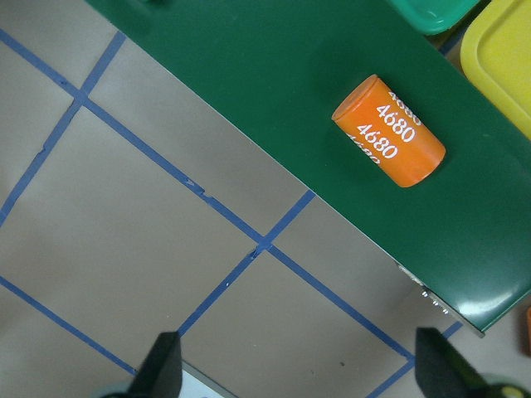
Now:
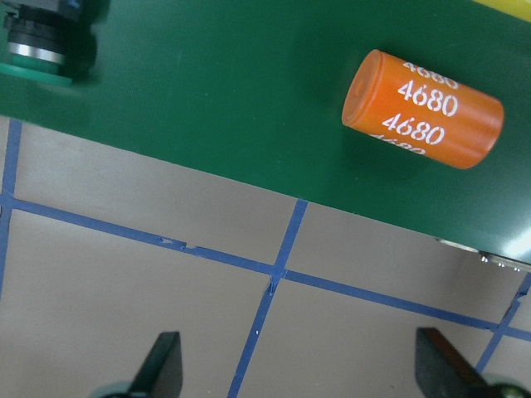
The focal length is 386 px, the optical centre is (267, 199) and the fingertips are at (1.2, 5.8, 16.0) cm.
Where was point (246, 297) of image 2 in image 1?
[231, 253]
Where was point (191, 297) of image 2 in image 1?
[188, 234]
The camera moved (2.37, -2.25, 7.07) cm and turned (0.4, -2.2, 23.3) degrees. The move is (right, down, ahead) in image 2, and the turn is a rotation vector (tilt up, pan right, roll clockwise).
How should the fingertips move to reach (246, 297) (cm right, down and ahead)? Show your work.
In image 1: (231, 253)
Lens distortion: small
Corrected for the turn = (231, 253) rotated by (-0.4, 2.2, -23.3) degrees = (270, 262)
Shift in y = 262 − 297 = -35 px
Pixels from centre = 262 − 199 = 63 px
Depth = (focal length × move down − pixels from centre × move ahead) / shift = (386 × (-2.25) − 63 × 7.07) / (-35) = (-868.5 − 445.41) / (-35) = -1313.91 / (-35) = 37.5 cm
Right of the camera = (x − centre x) × depth / focal length = (246 − 267) × 37.5 / 386 = -2.0 cm
Down from the camera = (y − centre y) × depth / focal length = (297 − 199) × 37.5 / 386 = 9.5 cm
From the fingertips = (right, down, depth) − fingertips = (-2.0, 9.5, 37.5) − (1.2, 5.8, 16.0) = (-3.2, 3.7, 21.5) cm
Between the fingers? no
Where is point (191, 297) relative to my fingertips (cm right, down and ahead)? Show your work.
In image 1: (188, 234)
Lens distortion: small
Corrected for the turn = (188, 234) rotated by (-0.4, 2.2, -23.3) degrees = (224, 262)
Shift in y = 262 − 297 = -35 px
Pixels from centre = 262 − 199 = 63 px
Depth = (focal length × move down − pixels from centre × move ahead) / shift = (386 × (-2.25) − 63 × 7.07) / (-35) = (-868.5 − 445.41) / (-35) = -1313.91 / (-35) = 37.5 cm
Right of the camera = (x − centre x) × depth / focal length = (191 − 267) × 37.5 / 386 = -7.4 cm
Down from the camera = (y − centre y) × depth / focal length = (297 − 199) × 37.5 / 386 = 9.5 cm
From the fingertips = (right, down, depth) − fingertips = (-7.4, 9.5, 37.5) − (1.2, 5.8, 16.0) = (-8.6, 3.7, 21.5) cm
Between the fingers? no
